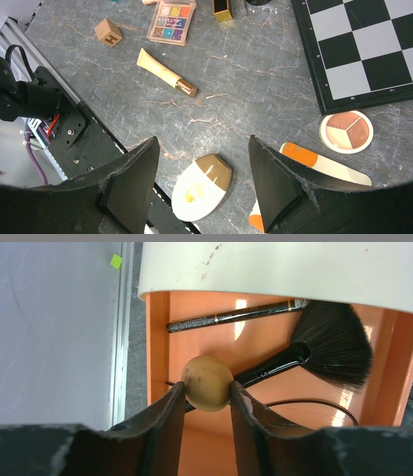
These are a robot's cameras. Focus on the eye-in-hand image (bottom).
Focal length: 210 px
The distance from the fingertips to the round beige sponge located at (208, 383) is 0.5 centimetres.
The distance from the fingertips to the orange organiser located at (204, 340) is 5.5 centimetres.
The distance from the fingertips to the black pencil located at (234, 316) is 6.0 centimetres.
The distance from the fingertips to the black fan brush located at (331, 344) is 9.5 centimetres.
